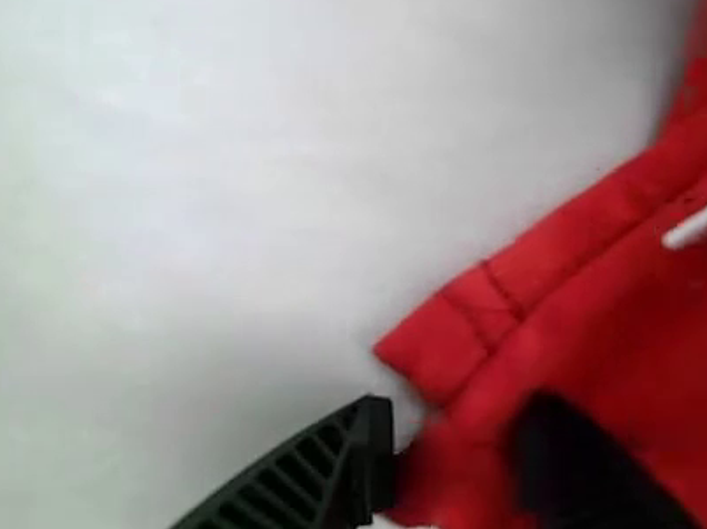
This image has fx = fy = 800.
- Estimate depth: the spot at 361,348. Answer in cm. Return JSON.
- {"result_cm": 12.9}
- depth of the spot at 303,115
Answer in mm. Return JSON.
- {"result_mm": 114}
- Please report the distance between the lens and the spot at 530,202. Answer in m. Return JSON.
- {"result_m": 0.118}
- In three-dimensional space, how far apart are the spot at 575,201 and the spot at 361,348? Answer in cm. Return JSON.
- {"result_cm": 4.1}
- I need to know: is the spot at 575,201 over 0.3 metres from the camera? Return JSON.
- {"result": false}
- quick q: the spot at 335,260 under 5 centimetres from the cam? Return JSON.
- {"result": false}
